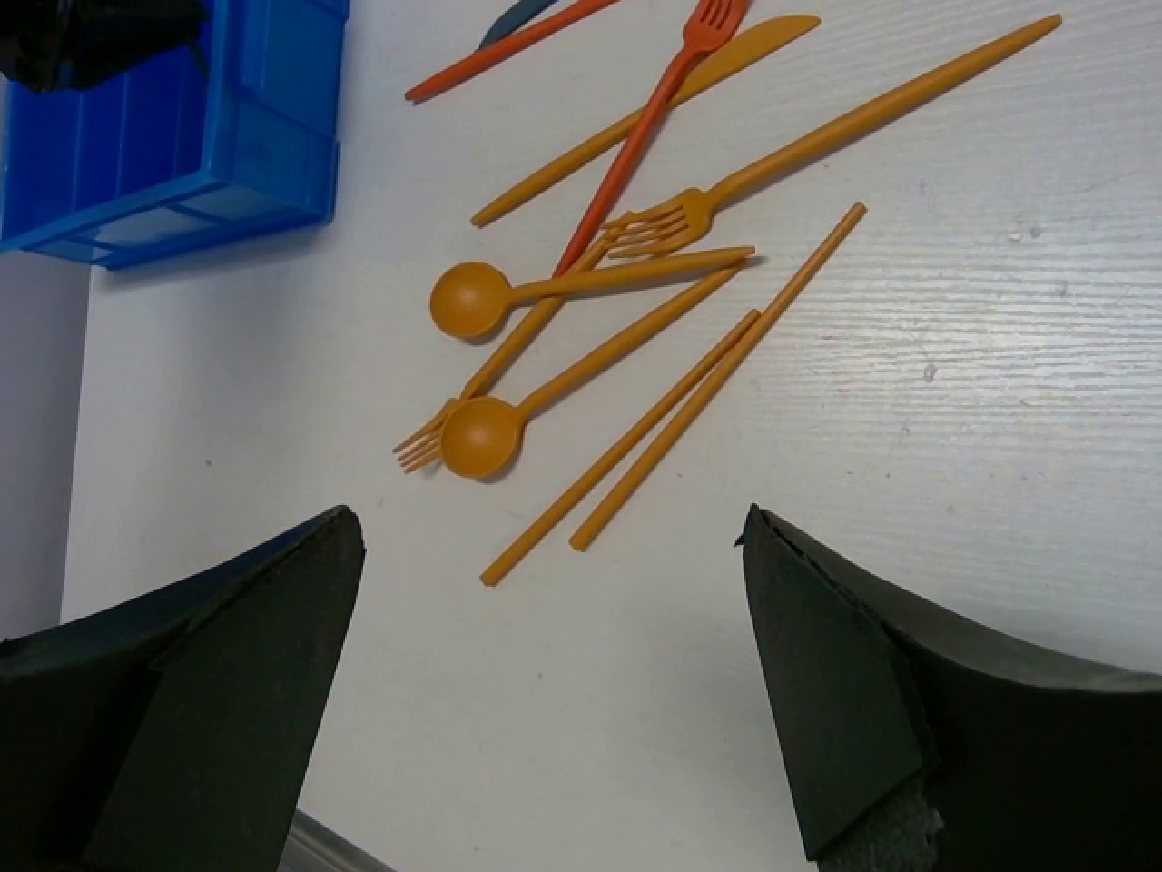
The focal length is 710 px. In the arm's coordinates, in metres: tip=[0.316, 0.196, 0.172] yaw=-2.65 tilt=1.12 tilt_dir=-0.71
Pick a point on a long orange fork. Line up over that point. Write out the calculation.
Long orange fork: pixel (874, 106)
Where the gripper would land: (801, 527)
Gap right in the image ≈ 0.034 m
Gap up in the image ≈ 0.155 m
Image right, in the arm's axes = (cos(yaw), sin(yaw)) = (cos(-2.65), sin(-2.65)) = (-0.882, -0.472)
Image up, in the arm's axes = (-sin(yaw), cos(yaw)) = (0.472, -0.882)
Move = gap right × image right + gap up × image up = 0.034 × (-0.882, -0.472) + 0.155 × (0.472, -0.882) = (0.043, -0.153) m
Goal = tip + move = (0.316, 0.196) + (0.043, -0.153) = (0.359, 0.043) m
Length of the move = √(0.043² + (-0.153)²) = 0.159 m
Lined up already (within 0.02 m)? 0.159 ≥ 0.02, so no
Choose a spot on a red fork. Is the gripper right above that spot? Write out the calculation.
Red fork: pixel (634, 137)
Where the gripper would land: (801, 527)
Gap right in the image ≈ -0.066 m
Gap up in the image ≈ 0.173 m
Image right, in the arm's axes = (cos(yaw), sin(yaw)) = (cos(-2.65), sin(-2.65)) = (-0.882, -0.472)
Image up, in the arm's axes = (-sin(yaw), cos(yaw)) = (0.472, -0.882)
Move = gap right × image right + gap up × image up = -0.066 × (-0.882, -0.472) + 0.173 × (0.472, -0.882) = (0.140, -0.121) m
Goal = tip + move = (0.316, 0.196) + (0.140, -0.121) = (0.456, 0.075) m
Length of the move = √(0.140² + (-0.121)²) = 0.185 m
Lined up (within 0.02 m)? 0.185 ≥ 0.02, so no
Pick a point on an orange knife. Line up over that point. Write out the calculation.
Orange knife: pixel (763, 40)
Where the gripper would land: (801, 527)
Gap right in the image ≈ -0.007 m
Gap up in the image ≈ 0.200 m
Image right, in the arm's axes = (cos(yaw), sin(yaw)) = (cos(-2.65), sin(-2.65)) = (-0.882, -0.472)
Image up, in the arm's axes = (-sin(yaw), cos(yaw)) = (0.472, -0.882)
Move = gap right × image right + gap up × image up = -0.007 × (-0.882, -0.472) + 0.200 × (0.472, -0.882) = (0.101, -0.173) m
Goal = tip + move = (0.316, 0.196) + (0.101, -0.173) = (0.417, 0.023) m
Length of the move = √(0.101² + (-0.173)²) = 0.200 m
Lined up already (within 0.02 m)? 0.200 ≥ 0.02, so no
